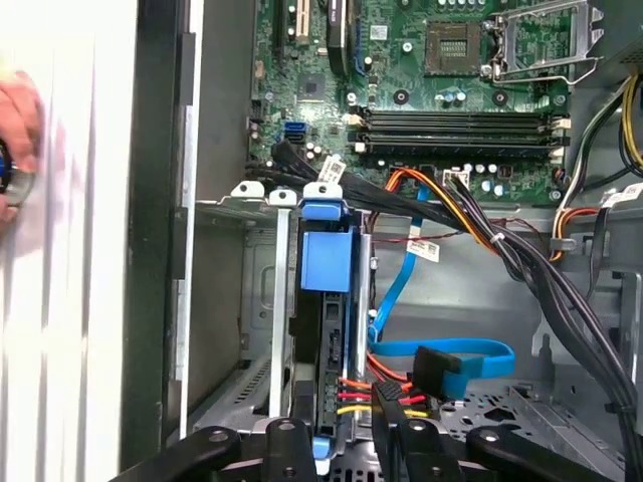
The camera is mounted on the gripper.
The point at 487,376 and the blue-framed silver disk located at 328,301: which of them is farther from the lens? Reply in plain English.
When the point at 487,376 and the blue-framed silver disk located at 328,301 are compared by camera distance, the farther is the blue-framed silver disk located at 328,301.
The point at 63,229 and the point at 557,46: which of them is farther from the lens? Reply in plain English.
When the point at 63,229 and the point at 557,46 are compared by camera distance, the farther is the point at 63,229.
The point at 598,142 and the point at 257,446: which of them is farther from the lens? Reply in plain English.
When the point at 598,142 and the point at 257,446 are compared by camera distance, the farther is the point at 598,142.
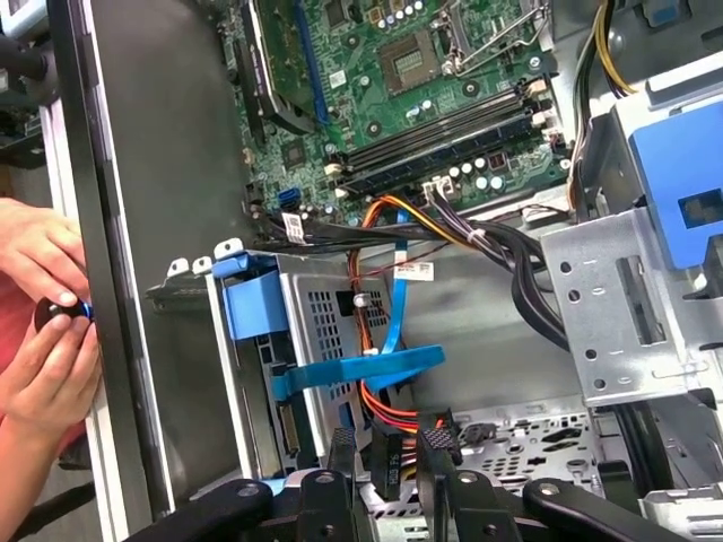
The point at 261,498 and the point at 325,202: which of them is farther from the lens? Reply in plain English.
When the point at 261,498 and the point at 325,202 are compared by camera distance, the farther is the point at 325,202.
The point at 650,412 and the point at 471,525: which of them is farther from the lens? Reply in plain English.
When the point at 650,412 and the point at 471,525 are compared by camera distance, the farther is the point at 650,412.
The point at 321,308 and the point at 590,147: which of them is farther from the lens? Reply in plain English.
When the point at 321,308 and the point at 590,147 are compared by camera distance, the farther is the point at 321,308.
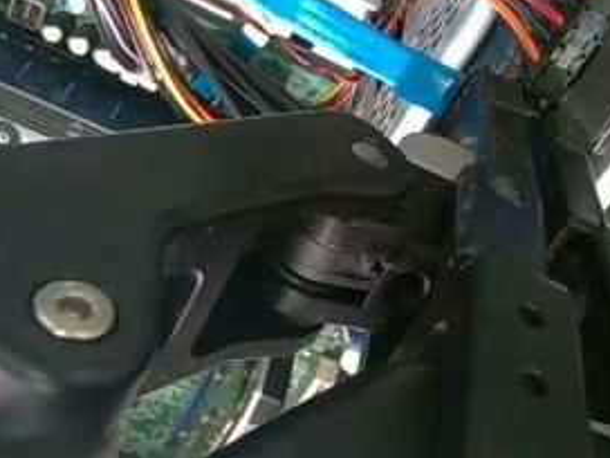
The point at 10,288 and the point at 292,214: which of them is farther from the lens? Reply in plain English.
When the point at 10,288 and the point at 292,214 are compared by camera distance, the farther is the point at 292,214.
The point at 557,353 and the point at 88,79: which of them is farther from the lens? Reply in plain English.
When the point at 557,353 and the point at 88,79 are compared by camera distance, the farther is the point at 88,79.
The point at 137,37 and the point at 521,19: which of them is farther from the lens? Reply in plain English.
When the point at 137,37 and the point at 521,19 are compared by camera distance, the farther is the point at 137,37.
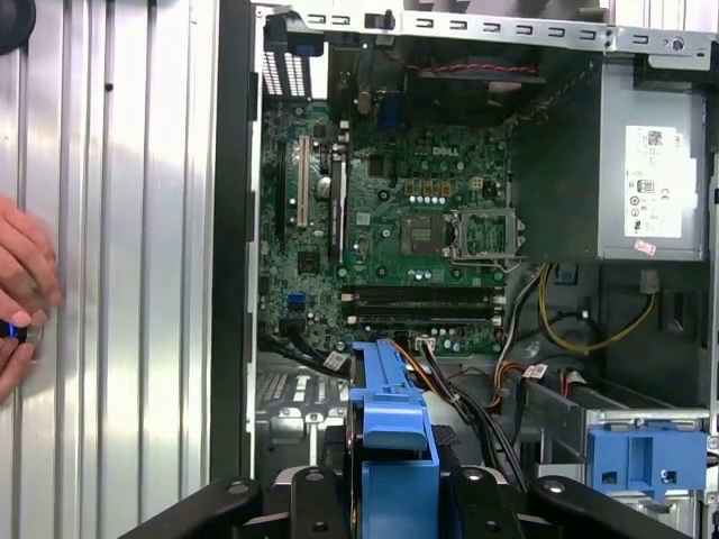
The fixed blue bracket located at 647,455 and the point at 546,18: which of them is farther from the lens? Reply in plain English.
When the fixed blue bracket located at 647,455 and the point at 546,18 are compared by camera distance, the farther is the point at 546,18.
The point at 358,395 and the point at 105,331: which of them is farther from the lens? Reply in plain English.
When the point at 358,395 and the point at 105,331 are compared by camera distance, the farther is the point at 105,331.
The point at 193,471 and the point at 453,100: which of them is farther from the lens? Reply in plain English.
When the point at 193,471 and the point at 453,100 are compared by camera distance, the farther is the point at 193,471.
